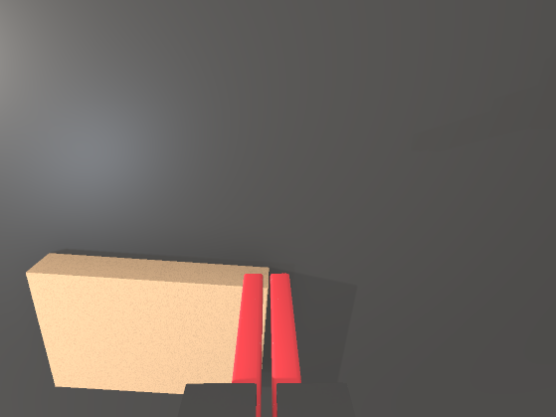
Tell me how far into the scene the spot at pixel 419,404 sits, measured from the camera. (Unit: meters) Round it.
About 0.35 meters
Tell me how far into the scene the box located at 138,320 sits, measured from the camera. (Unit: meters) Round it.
About 0.26 meters
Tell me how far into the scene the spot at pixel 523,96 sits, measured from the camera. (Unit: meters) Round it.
About 0.23 meters
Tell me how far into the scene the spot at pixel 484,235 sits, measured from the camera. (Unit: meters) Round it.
About 0.27 meters
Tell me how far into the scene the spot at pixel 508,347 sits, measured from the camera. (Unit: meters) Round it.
About 0.32 meters
